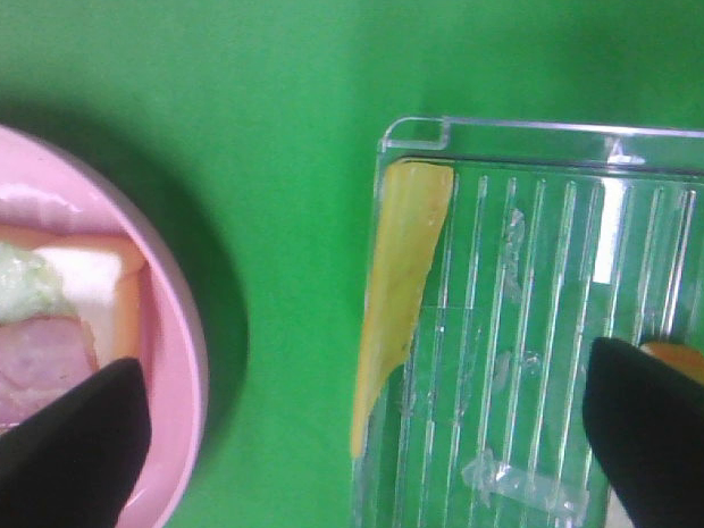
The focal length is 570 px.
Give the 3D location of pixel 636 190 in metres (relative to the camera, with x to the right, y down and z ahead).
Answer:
(0.111, -0.029, 0.221)

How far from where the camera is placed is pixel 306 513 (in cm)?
27.4

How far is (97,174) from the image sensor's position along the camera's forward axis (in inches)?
8.81

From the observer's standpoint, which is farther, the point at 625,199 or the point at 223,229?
the point at 223,229

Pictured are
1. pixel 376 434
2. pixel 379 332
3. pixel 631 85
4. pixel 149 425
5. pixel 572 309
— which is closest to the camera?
pixel 149 425

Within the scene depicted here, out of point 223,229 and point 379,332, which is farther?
point 223,229

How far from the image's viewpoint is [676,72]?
21.1 cm

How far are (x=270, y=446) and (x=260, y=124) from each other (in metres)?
0.146

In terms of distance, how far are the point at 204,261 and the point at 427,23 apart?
13.5 cm

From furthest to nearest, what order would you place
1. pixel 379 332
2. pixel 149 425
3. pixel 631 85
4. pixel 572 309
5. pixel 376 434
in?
pixel 376 434 → pixel 572 309 → pixel 631 85 → pixel 379 332 → pixel 149 425

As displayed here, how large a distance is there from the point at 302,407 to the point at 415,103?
142 mm

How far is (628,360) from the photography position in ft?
0.353

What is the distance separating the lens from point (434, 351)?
0.245 m

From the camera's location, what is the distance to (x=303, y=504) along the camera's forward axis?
0.273 meters

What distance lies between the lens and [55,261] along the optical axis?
0.228 metres

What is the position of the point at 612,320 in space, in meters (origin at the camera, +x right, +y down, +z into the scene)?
(0.106, 0.023, 0.233)

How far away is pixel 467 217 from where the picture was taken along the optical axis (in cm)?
23.2

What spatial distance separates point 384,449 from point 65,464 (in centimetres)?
18.6

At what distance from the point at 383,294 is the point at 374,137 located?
76 millimetres

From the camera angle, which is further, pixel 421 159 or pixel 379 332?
pixel 421 159

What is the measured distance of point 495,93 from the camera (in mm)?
221

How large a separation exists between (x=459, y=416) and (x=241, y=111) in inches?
6.28

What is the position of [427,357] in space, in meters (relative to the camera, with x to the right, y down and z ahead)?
(0.033, 0.040, 0.246)
